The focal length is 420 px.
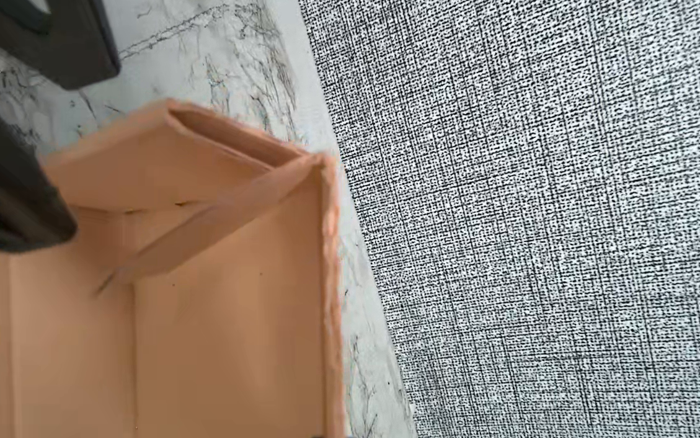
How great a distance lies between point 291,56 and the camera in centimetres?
38.4

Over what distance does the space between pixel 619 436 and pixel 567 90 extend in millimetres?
336

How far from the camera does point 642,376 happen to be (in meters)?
0.42

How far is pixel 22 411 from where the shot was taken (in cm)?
15.0

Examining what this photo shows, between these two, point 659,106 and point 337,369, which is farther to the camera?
point 659,106

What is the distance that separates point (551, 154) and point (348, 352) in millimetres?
261

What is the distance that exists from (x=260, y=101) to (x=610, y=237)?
0.34 meters

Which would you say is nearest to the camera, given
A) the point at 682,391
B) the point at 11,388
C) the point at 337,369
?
the point at 337,369

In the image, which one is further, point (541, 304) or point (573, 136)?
point (541, 304)

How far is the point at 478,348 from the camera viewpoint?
18.70 inches

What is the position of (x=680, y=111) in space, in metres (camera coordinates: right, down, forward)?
(0.278, -0.084, 0.363)

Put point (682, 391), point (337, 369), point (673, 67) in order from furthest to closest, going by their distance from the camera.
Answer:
point (682, 391) > point (673, 67) > point (337, 369)

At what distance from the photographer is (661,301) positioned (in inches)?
15.72

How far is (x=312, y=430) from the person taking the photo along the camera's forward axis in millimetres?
109

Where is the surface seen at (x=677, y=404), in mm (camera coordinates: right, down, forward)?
(317, 169, 413)

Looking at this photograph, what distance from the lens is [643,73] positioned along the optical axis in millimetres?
367

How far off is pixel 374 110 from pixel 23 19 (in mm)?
389

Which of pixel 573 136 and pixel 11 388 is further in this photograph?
pixel 573 136

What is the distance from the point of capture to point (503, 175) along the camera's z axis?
1.403 feet

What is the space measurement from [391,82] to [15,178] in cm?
41.8

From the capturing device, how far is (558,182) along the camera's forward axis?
0.41 metres

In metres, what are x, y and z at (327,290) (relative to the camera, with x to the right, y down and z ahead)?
(-0.005, 0.013, 0.082)

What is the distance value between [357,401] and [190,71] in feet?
0.94
